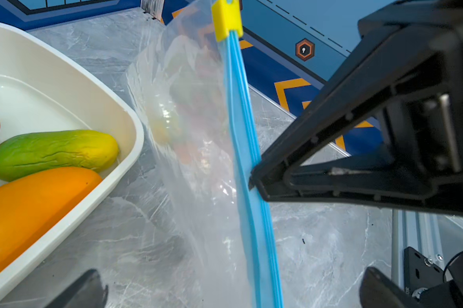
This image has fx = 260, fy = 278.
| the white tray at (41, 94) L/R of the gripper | left |
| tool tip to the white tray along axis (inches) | 11.6 |
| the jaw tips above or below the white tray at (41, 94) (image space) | below |
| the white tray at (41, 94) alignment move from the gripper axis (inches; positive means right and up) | [-10.7, -1.3] |
